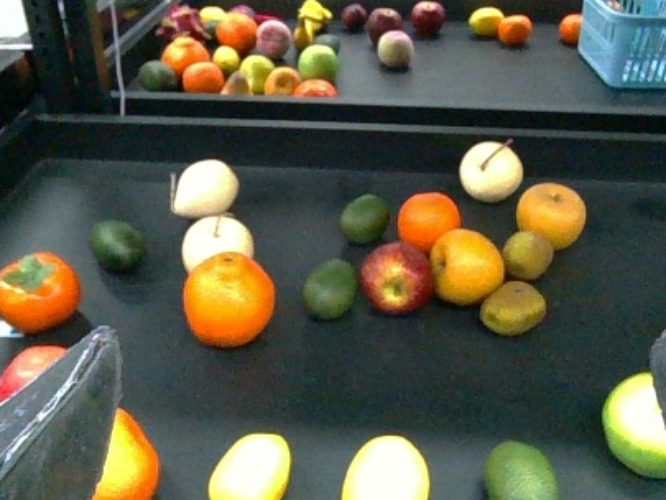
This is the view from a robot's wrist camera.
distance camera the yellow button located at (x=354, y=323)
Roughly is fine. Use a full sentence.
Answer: I don't see a yellow button.
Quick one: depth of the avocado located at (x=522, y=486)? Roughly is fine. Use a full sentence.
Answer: The avocado located at (x=522, y=486) appears at a camera distance of 20 inches.
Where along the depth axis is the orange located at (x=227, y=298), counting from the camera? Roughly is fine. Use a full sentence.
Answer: The orange located at (x=227, y=298) sits 26 inches from the camera.
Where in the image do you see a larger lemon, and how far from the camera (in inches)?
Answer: (x=383, y=489), 20 inches
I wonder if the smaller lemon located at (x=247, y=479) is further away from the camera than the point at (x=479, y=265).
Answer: no
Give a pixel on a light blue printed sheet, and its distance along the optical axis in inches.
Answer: I can't find the light blue printed sheet in this picture.
